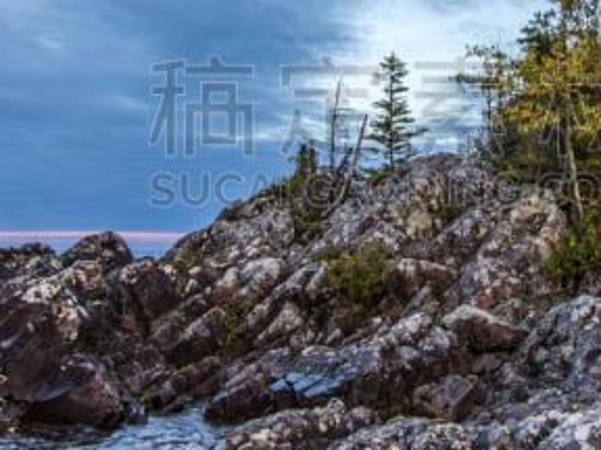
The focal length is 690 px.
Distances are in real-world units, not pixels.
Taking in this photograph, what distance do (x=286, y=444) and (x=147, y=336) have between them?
20679mm

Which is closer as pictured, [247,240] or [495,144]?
[495,144]

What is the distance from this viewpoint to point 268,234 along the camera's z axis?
40.5 meters

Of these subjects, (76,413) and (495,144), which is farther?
(495,144)

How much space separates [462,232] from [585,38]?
992 cm

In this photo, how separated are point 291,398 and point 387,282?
979 cm

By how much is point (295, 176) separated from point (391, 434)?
130 feet

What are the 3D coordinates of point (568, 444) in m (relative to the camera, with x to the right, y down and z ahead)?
(3.16, 2.53, 8.02)

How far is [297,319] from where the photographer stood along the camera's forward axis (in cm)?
2871

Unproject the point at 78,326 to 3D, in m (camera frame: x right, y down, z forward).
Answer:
(-7.59, 3.38, 26.35)

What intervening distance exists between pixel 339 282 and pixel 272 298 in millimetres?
3168

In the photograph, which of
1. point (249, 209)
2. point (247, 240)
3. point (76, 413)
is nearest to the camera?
point (76, 413)

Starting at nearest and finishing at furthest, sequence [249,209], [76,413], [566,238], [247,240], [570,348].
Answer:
[570,348]
[76,413]
[566,238]
[247,240]
[249,209]

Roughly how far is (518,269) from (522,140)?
24.9 ft

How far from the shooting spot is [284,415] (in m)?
12.8

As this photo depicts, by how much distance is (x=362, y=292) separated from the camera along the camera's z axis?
28195 mm

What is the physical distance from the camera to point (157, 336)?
31.0 meters

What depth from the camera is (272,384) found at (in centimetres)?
2089

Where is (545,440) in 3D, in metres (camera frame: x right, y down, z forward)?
(3.07, 2.63, 8.54)

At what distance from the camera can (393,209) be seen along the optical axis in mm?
33597

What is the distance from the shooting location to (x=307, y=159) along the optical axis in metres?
50.5

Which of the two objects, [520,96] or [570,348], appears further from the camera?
[520,96]

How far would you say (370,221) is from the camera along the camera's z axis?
112 feet
